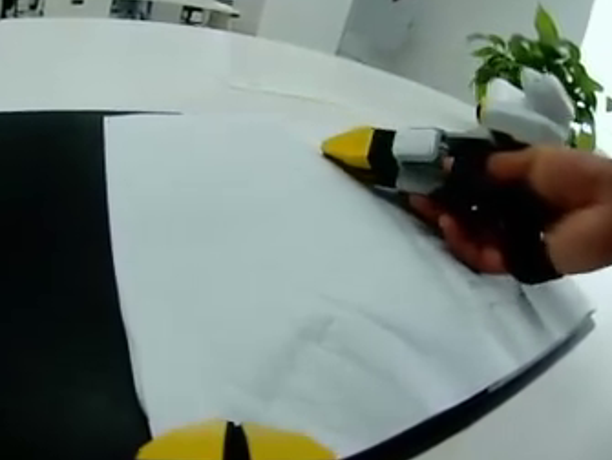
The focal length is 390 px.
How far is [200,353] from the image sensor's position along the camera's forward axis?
13.6cm

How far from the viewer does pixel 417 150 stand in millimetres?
240

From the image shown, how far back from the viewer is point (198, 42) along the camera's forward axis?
0.689 meters

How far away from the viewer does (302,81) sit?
61.7 cm

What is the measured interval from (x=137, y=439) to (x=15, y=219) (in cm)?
13.3

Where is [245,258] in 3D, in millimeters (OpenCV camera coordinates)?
(-30, 14, 190)

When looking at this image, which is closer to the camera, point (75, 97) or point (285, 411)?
point (285, 411)

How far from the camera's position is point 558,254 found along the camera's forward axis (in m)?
0.193

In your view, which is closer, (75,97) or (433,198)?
(433,198)

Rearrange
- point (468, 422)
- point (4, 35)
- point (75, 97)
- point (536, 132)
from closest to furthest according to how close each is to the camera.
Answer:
point (468, 422) → point (536, 132) → point (75, 97) → point (4, 35)

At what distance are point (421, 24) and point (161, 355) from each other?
335.2cm

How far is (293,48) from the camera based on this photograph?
1.011 m

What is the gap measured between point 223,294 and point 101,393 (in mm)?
70

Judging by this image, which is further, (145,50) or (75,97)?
(145,50)

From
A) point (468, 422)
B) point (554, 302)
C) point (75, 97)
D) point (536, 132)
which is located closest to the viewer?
point (468, 422)

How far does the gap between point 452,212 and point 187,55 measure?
50.3 cm

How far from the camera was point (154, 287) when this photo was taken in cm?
15.6

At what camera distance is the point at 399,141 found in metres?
0.251

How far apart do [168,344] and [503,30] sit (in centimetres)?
298.5

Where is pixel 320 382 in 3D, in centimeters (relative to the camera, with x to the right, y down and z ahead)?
(0.7, 5.9, 14.3)

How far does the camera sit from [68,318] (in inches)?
5.01

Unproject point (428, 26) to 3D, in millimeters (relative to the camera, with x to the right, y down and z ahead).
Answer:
(1070, -1643, 2735)

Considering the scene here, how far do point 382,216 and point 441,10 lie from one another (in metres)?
3.117
